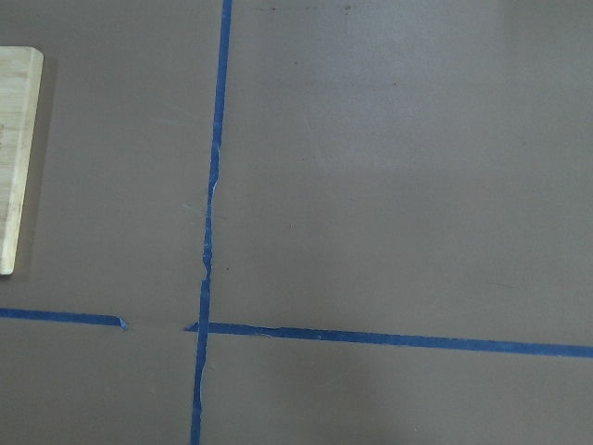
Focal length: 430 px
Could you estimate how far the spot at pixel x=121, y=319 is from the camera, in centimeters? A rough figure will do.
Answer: Maybe 43 cm.
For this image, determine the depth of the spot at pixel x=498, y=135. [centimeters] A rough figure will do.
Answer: Somewhere near 40 cm.
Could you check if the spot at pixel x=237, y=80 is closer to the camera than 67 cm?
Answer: yes
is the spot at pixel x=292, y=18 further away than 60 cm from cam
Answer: no
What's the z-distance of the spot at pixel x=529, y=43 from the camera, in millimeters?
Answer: About 406 mm.
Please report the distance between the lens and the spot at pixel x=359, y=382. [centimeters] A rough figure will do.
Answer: Roughly 40 cm.
